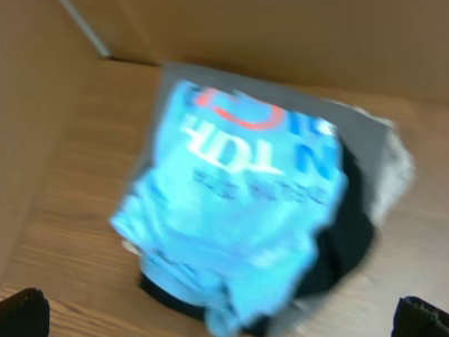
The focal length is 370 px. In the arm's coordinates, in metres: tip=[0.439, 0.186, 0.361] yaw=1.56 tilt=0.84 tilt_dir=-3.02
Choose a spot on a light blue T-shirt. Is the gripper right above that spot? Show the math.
Light blue T-shirt: at (230, 203)
Spot straight below the gripper: (259, 321)
Offset right in the image ≈ -0.023 m
Offset up in the image ≈ 0.102 m
Image right, in the arm's axes = (cos(yaw), sin(yaw)) = (cos(1.56), sin(1.56)) = (0.011, 1.000)
Image up, in the arm's axes = (-sin(yaw), cos(yaw)) = (-1.000, 0.011)
Move = offset right * image right + offset up * image up = -0.023 * (0.011, 1.000) + 0.102 * (-1.000, 0.011) = (-0.102, -0.022) m
New position = tip + move = (0.439, 0.186) + (-0.102, -0.022) = (0.337, 0.164) m
Distance to move = sqrt((-0.102)^2 + (-0.022)^2) = 0.104 m
Lined up (within 0.02 m)? 0.104 >= 0.02, so no
